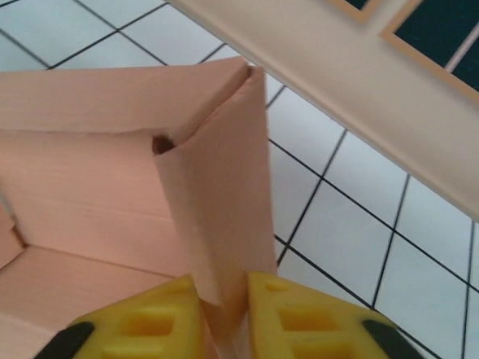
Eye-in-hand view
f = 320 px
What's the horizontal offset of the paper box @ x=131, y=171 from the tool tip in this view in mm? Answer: left: 39 mm
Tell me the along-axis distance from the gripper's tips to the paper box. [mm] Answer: 54 mm
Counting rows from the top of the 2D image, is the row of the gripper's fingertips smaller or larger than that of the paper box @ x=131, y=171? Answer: larger
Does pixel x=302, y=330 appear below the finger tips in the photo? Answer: yes
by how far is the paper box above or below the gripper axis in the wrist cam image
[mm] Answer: up: 11 mm
